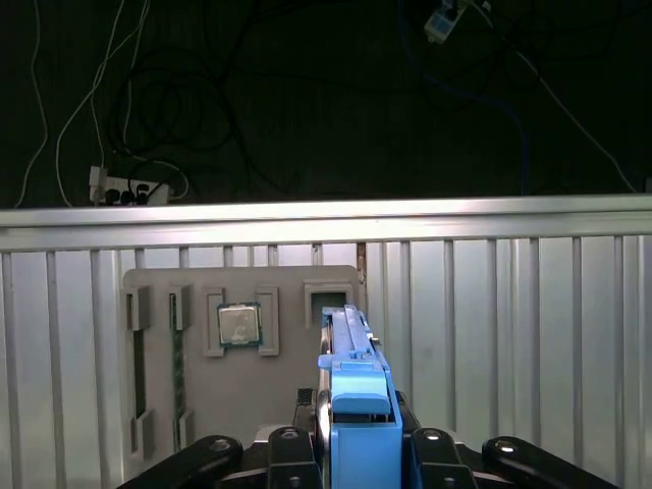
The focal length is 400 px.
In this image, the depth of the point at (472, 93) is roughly 120.0 centimeters.
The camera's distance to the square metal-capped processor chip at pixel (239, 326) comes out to 34.2 centimeters.
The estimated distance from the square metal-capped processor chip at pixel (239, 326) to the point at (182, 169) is 96.6 centimeters.
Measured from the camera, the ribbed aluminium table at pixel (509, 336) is 37.0 centimeters away.
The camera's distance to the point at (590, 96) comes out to 120.9 centimeters.
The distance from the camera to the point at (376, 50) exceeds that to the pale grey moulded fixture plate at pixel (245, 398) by 83.4 centimeters.
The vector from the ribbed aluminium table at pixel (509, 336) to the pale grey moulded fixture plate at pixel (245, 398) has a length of 24.7 centimeters.
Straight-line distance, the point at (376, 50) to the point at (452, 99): 27.0 centimeters.
